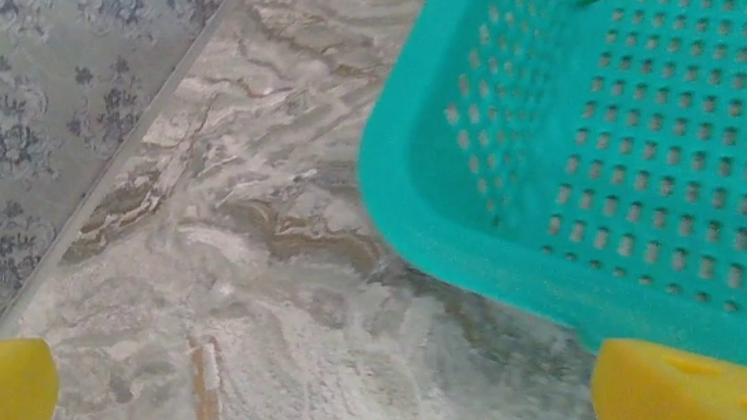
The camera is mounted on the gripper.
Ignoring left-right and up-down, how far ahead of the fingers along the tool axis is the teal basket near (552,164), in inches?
roughly 5.6in
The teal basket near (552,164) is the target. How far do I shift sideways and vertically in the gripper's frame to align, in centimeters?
10.0cm right, 2.7cm down
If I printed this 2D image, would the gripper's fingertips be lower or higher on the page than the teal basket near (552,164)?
lower
